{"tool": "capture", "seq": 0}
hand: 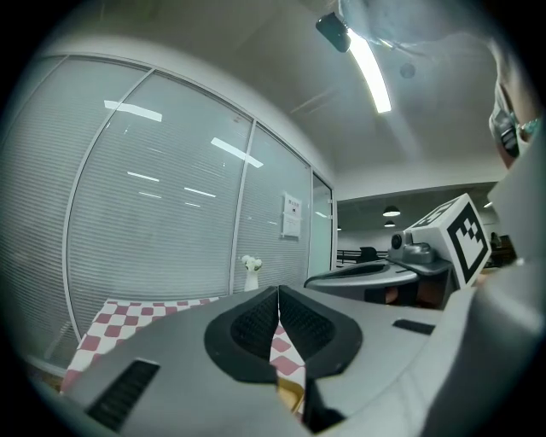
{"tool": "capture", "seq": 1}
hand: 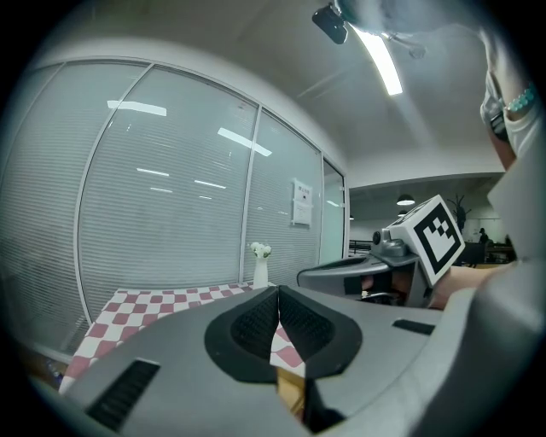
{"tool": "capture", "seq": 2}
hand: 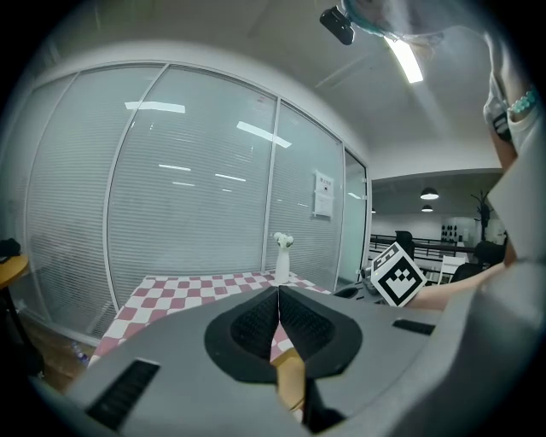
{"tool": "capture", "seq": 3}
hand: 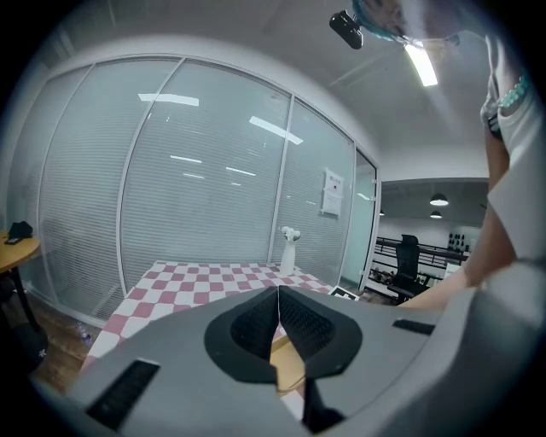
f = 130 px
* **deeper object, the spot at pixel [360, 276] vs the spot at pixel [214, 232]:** spot at pixel [360, 276]
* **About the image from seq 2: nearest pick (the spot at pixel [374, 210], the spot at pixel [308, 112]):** spot at pixel [308, 112]
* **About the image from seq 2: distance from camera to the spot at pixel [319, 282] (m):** 1.33
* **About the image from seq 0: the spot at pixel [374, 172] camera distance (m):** 2.09
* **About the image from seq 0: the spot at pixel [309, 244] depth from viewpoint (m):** 1.67
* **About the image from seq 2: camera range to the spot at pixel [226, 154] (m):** 0.81
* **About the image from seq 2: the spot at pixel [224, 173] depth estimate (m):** 0.82
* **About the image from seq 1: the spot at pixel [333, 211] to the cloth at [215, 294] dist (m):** 1.99
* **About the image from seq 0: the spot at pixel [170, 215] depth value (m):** 0.64
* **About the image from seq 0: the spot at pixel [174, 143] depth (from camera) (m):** 0.65
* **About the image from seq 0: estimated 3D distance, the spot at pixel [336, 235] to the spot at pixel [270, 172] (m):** 1.92
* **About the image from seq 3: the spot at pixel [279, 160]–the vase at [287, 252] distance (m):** 0.73
